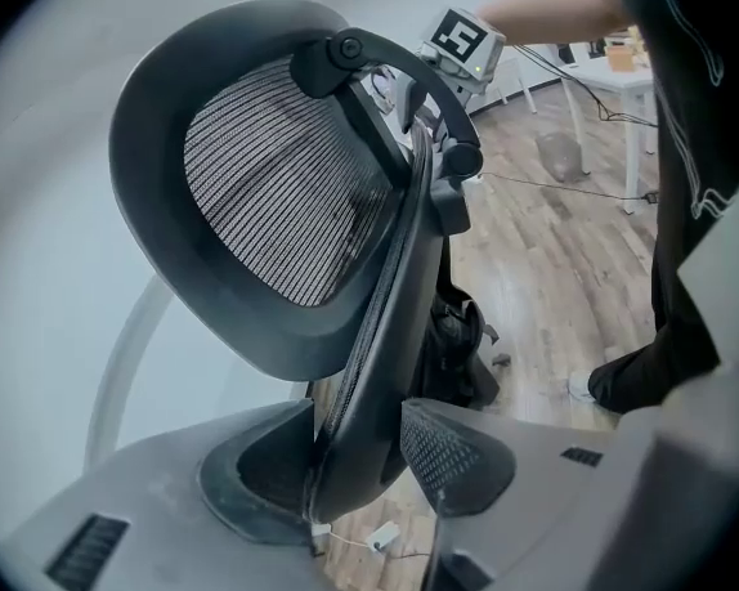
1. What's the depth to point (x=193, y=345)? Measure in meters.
0.946 meters
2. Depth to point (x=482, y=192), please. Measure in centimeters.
136.6 centimeters
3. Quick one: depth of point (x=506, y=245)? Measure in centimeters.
103.6 centimeters
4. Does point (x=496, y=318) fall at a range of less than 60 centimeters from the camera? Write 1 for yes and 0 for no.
0
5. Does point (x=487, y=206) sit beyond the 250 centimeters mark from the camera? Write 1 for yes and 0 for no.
0
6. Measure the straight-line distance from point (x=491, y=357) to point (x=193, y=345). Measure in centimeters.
170.7 centimeters
